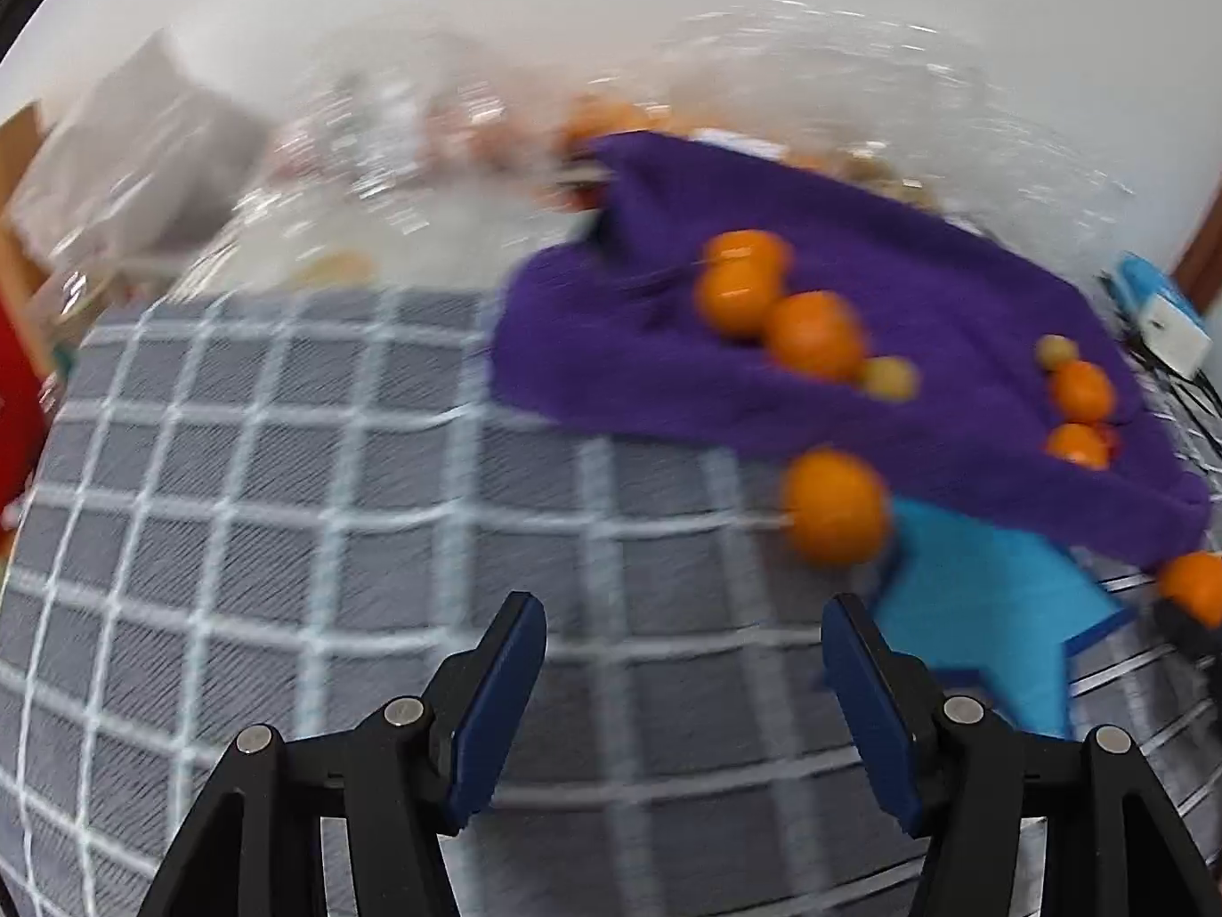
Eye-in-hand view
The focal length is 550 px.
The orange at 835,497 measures 3 cm across.
